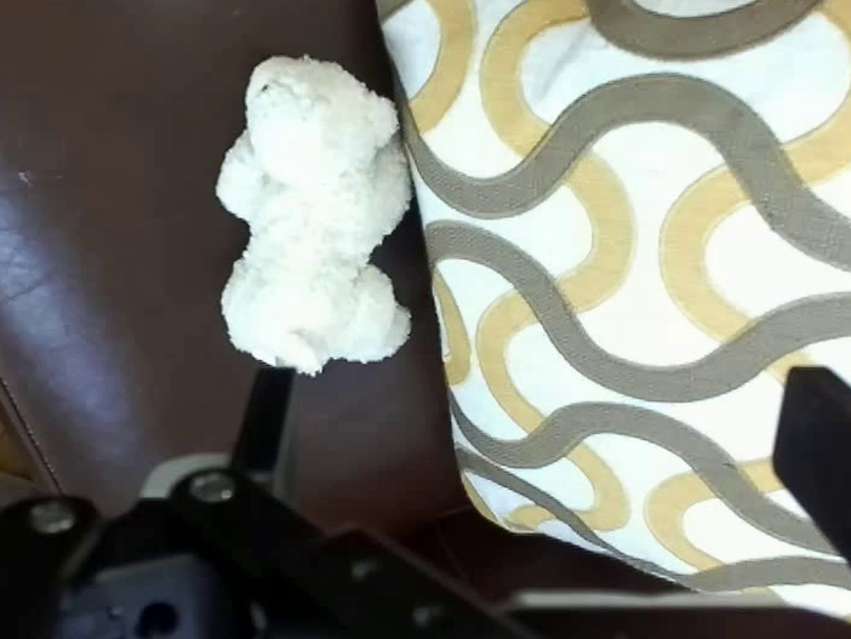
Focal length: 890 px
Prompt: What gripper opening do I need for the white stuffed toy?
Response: 9.3 centimetres

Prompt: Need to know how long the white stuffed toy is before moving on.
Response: 16.5 centimetres

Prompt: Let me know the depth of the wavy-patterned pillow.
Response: 39.0 centimetres

